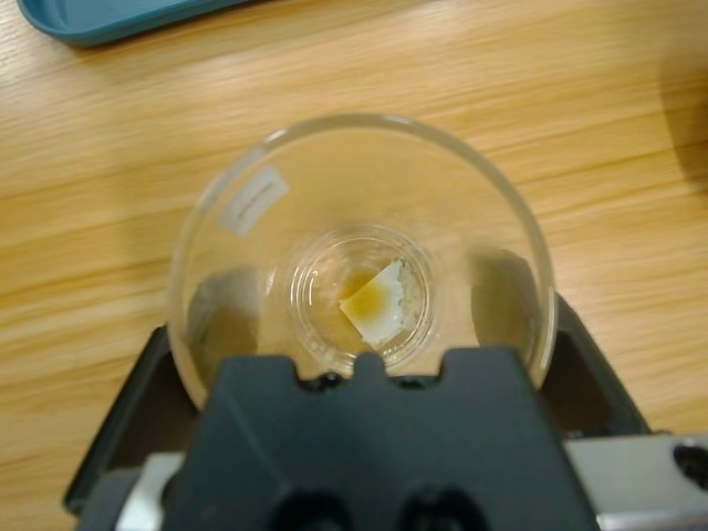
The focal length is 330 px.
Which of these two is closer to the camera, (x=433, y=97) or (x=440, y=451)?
(x=440, y=451)

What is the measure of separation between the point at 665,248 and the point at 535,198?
6.2 centimetres

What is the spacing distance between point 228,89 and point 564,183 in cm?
15.5

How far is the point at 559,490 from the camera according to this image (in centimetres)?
4.0

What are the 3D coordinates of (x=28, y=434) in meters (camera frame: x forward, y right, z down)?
(0.144, -0.152, 0.067)

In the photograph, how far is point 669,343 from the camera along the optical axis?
144 mm

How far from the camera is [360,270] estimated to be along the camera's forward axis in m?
0.14

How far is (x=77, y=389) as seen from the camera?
0.14m

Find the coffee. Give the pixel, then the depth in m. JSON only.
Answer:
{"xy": [370, 297], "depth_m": 0.134}

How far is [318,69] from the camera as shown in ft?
0.48

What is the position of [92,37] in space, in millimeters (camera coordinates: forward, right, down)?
(138, -118, -109)

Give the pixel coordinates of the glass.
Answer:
[354, 221]

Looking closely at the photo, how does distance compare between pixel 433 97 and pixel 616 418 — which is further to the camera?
pixel 433 97

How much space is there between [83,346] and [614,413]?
192mm

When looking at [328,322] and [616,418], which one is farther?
[328,322]

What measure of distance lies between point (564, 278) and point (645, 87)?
0.314 ft

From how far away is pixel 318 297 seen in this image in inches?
5.33

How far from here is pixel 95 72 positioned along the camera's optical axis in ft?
0.48

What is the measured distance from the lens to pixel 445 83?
0.479ft
